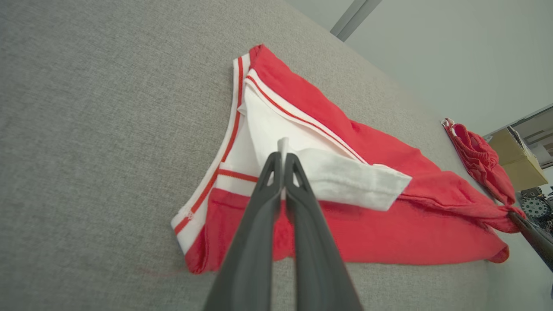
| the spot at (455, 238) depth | 24.3 cm |
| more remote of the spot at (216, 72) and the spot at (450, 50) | the spot at (450, 50) |
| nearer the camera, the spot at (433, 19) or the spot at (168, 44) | the spot at (168, 44) |
